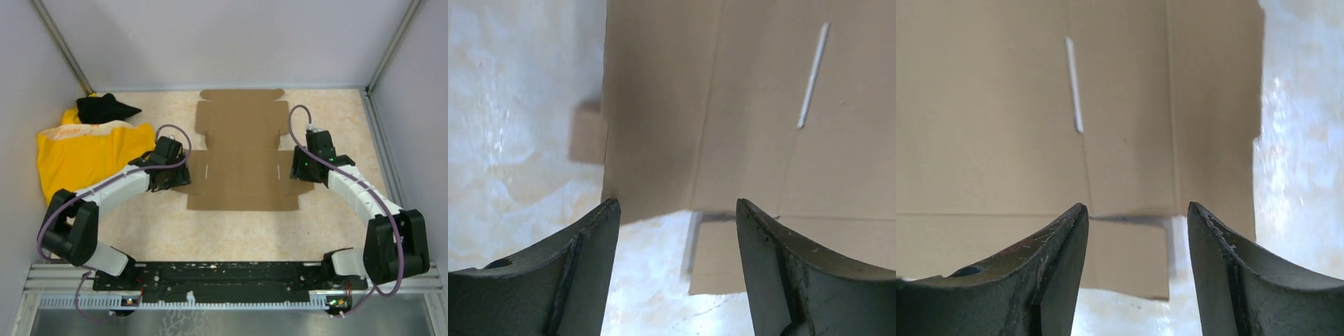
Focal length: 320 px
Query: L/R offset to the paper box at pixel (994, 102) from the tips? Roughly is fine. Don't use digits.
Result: left: ten centimetres
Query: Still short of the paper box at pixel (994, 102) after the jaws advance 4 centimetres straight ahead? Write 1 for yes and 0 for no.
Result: 1
